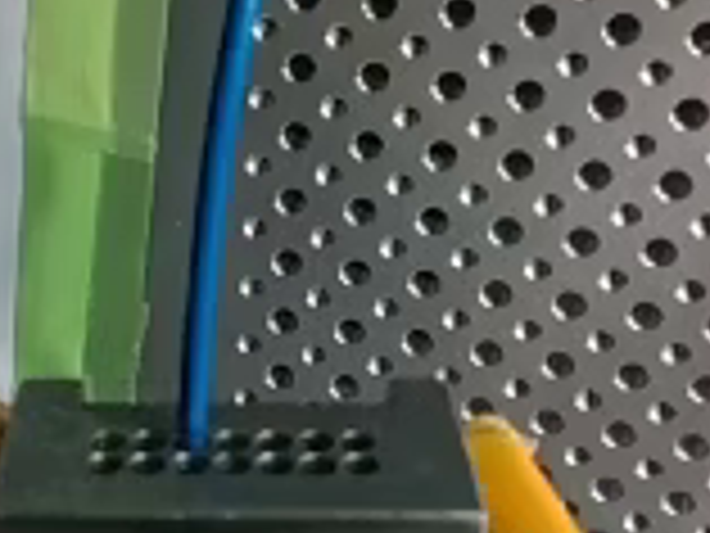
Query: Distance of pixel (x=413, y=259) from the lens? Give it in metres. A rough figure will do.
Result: 0.39 metres
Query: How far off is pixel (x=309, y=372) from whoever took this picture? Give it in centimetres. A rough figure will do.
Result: 41 centimetres
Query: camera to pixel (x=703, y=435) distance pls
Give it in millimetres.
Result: 402 millimetres
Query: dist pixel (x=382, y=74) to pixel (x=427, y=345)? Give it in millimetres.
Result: 85 millimetres
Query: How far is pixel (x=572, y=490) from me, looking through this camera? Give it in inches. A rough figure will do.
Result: 16 inches
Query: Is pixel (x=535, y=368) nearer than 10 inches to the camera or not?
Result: nope
